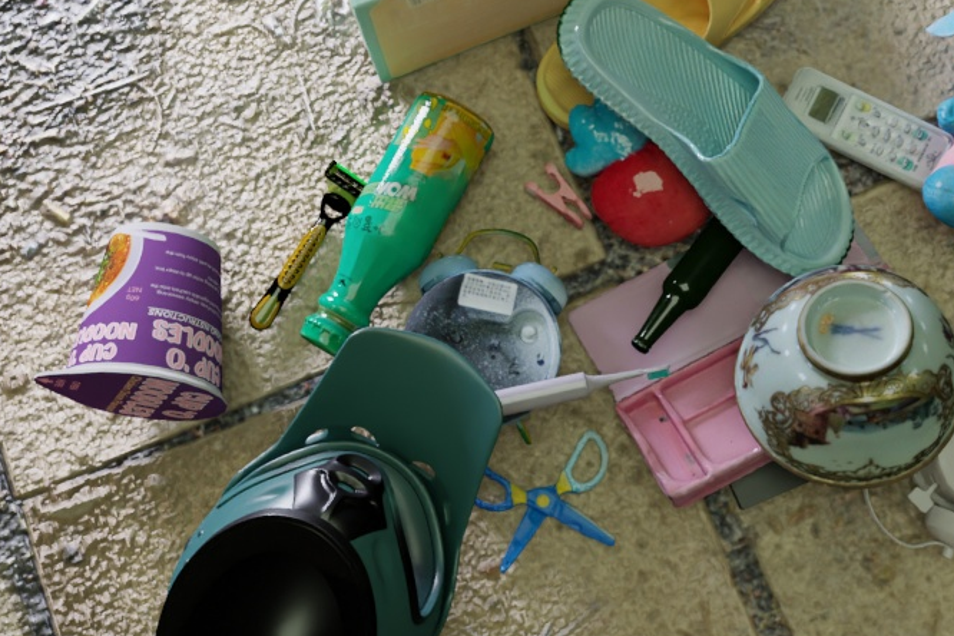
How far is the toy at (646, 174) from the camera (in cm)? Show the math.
Edge pixels: (570, 113), (687, 237)
Real size ≈ 12.9 cm
Size in the image = √((687 − 570)² + (237 − 113)²) = 170 px
Focal length ≈ 1310 px
Distance = focal length × real size / size in the image = 1310 × 12.9 / 170 = 99.4 cm
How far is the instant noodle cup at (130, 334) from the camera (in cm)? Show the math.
Edge pixels: (138, 223), (138, 418)
Real size ≈ 14.4 cm
Size in the image = 418 − 223 = 195 px
Distance = focal length × real size / size in the image = 1310 × 14.4 / 195 = 96.7 cm
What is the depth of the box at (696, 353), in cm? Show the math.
Edge pixels: (655, 266), (764, 466)
Real size ≈ 17.0 cm
Size in the image = √((764 − 655)² + (466 − 266)²) = 228 px
Distance = focal length × real size / size in the image = 1310 × 17.0 / 228 = 97.7 cm
